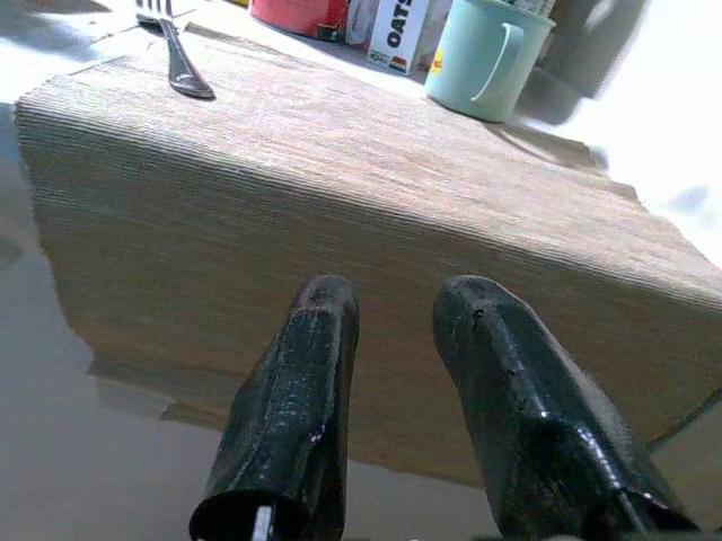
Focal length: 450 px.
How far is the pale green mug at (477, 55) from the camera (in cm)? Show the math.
Physical size: about 7.9 cm
Edges: (440, 42), (529, 74)
Apparent size = sqrt((529 - 440)^2 + (74 - 42)^2) = 95 px
Distance from the camera = focal length * physical size / apparent size = 450 * 7.9 / 95 = 37.4 cm
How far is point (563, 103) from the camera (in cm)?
49.0
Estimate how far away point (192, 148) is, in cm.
18.2
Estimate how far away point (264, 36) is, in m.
0.43
